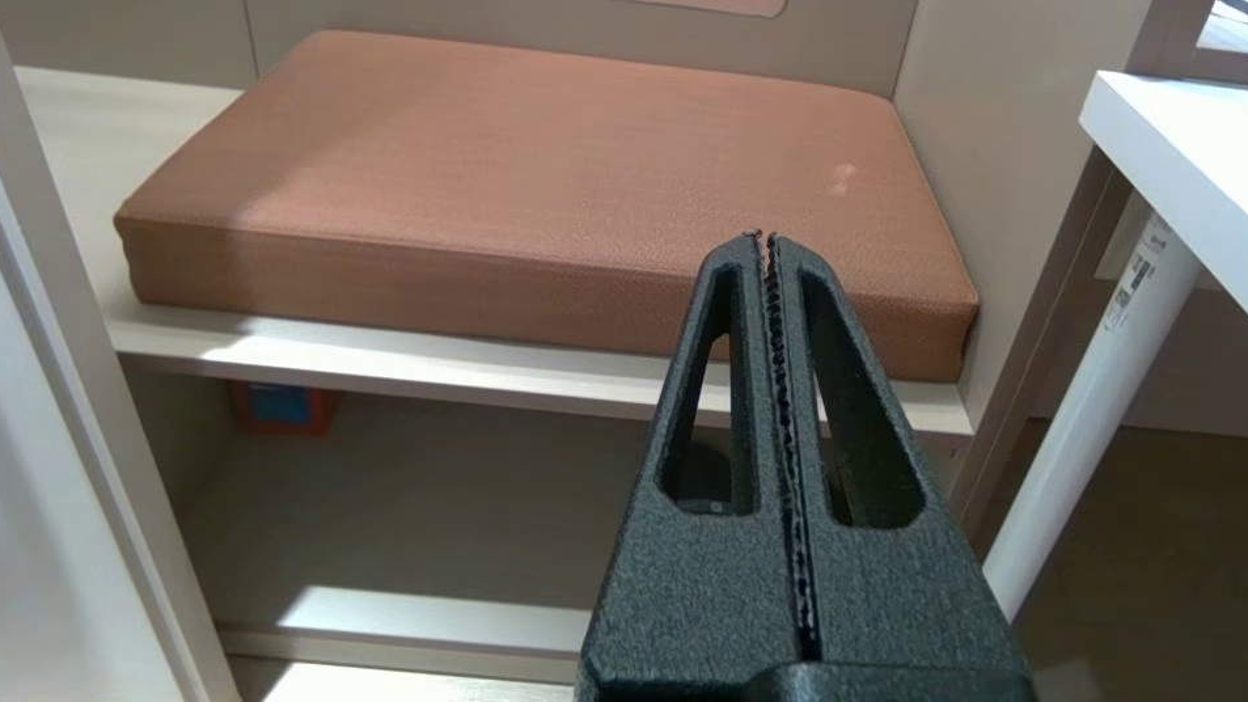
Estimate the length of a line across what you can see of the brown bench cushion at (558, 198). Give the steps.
True span ≈ 66.5 cm
Edge pixels: (169, 158), (952, 240)
Span in the image = √((952 - 169)² + (240 - 158)²) = 787 px
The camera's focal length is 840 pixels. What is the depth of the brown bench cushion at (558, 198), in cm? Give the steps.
Distance = focal length · true span / span in the image = 840 · 66.5 / 787 = 71.0 cm
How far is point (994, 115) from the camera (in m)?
0.692
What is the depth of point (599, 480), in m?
1.043
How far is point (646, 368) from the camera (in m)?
0.690
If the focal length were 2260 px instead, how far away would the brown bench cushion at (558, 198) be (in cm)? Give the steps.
Distance = focal length · true span / span in the image = 2260 · 66.5 / 787 = 191.0 cm
